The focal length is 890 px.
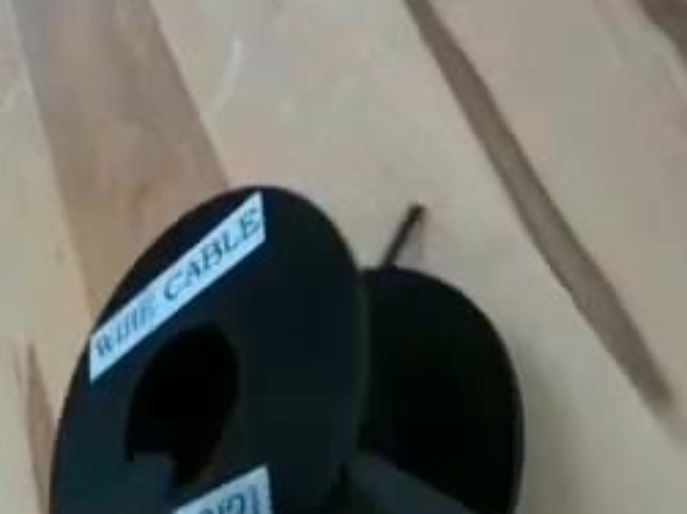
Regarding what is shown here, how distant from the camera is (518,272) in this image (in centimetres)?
15.3

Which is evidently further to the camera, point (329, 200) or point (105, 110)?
point (105, 110)

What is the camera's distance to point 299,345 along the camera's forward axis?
4.29 inches

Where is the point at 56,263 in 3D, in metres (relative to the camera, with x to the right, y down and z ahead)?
(-0.073, 0.001, 0.217)

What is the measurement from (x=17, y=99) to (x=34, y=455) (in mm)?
121

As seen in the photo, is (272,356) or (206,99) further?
(206,99)

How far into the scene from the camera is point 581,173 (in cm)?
15.7

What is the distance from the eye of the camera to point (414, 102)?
0.18m

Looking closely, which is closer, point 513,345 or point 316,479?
point 316,479

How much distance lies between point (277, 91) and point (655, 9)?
0.08m

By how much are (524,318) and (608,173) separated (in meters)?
0.03

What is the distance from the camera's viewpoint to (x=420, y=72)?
184 millimetres

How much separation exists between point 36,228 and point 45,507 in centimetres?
7.9

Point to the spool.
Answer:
(225, 438)

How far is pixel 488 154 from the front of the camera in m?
0.17

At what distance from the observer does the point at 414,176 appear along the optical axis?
17.3cm

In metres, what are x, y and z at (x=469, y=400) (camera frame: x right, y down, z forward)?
(0.017, 0.021, 0.131)

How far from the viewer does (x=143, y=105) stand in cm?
22.7
